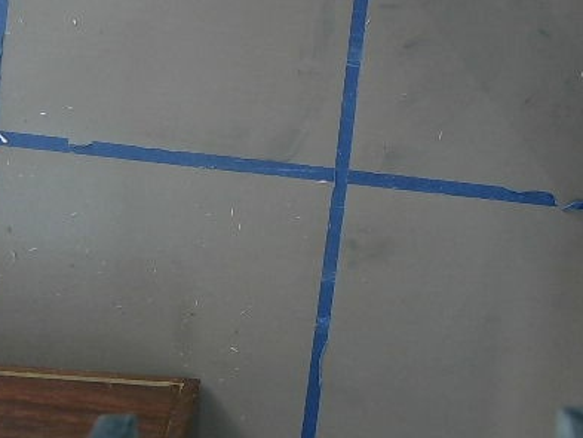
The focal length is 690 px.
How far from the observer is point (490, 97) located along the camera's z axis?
47.7 cm

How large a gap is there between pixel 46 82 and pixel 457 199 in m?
0.296

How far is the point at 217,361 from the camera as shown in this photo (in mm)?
494

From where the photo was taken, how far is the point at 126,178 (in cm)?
47.6

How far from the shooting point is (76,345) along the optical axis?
19.24 inches

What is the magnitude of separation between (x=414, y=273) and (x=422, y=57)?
152mm

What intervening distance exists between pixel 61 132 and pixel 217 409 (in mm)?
222

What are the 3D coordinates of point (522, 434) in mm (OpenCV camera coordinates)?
(167, 155, 508)

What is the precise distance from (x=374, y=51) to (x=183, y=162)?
0.502 feet

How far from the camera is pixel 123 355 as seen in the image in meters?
0.491

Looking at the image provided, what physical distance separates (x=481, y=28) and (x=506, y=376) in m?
0.247

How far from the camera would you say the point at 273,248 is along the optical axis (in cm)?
48.5

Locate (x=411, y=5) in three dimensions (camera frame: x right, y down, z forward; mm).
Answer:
(83, -147, 467)

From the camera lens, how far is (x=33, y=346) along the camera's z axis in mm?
488

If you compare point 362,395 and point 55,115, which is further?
point 362,395

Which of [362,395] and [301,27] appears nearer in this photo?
[301,27]

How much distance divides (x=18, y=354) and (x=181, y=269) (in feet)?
0.423

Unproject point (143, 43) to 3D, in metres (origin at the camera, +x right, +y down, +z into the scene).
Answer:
(-0.101, -0.120, 0.464)

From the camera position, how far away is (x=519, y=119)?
0.480 metres

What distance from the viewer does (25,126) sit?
0.469 m
